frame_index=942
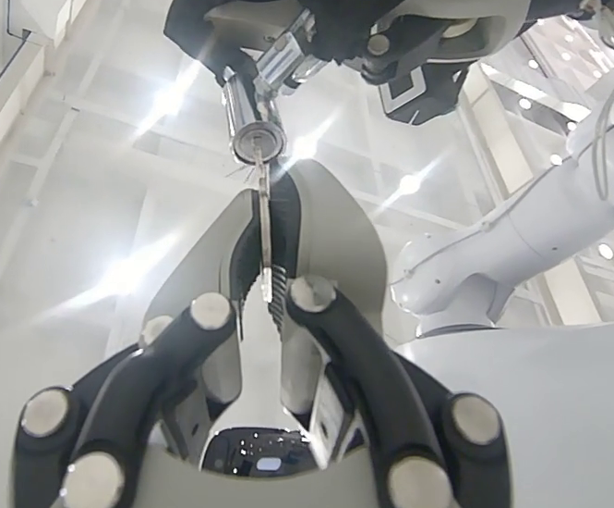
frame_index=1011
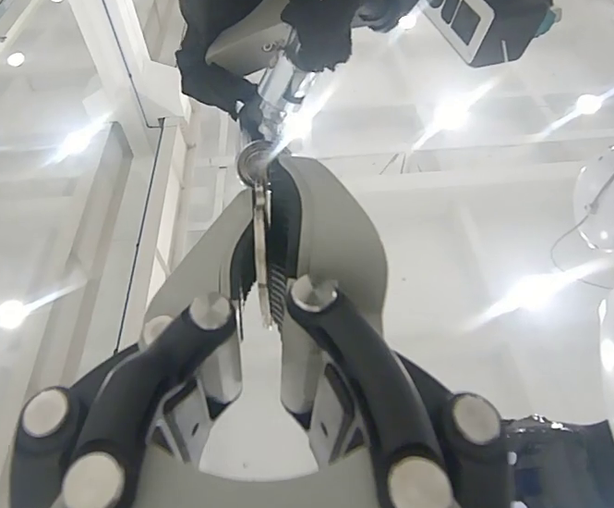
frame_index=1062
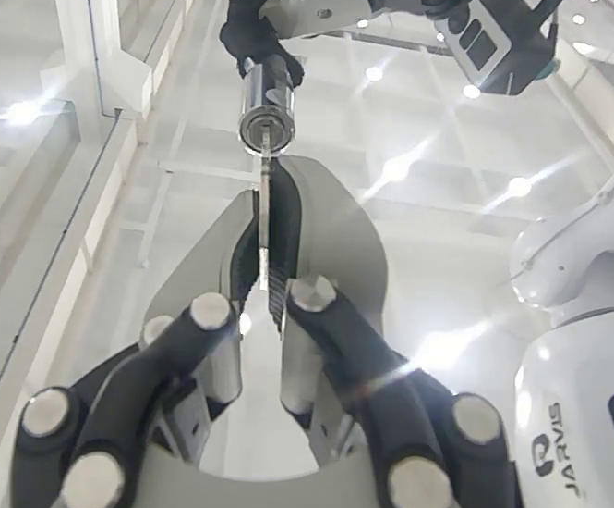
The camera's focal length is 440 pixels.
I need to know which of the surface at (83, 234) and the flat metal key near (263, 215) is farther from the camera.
surface at (83, 234)
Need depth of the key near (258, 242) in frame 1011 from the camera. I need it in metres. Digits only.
0.11
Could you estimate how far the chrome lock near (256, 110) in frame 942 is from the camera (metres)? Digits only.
0.14
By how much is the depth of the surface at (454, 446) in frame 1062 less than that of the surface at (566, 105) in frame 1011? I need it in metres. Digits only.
3.99
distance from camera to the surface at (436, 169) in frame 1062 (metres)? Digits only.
4.48
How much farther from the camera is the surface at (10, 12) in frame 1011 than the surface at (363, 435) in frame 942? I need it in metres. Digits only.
4.57
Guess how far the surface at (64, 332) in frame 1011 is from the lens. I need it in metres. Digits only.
3.35
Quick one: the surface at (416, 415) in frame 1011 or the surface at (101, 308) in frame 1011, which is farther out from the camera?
surface at (101, 308) in frame 1011
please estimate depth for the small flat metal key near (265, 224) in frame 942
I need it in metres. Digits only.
0.11
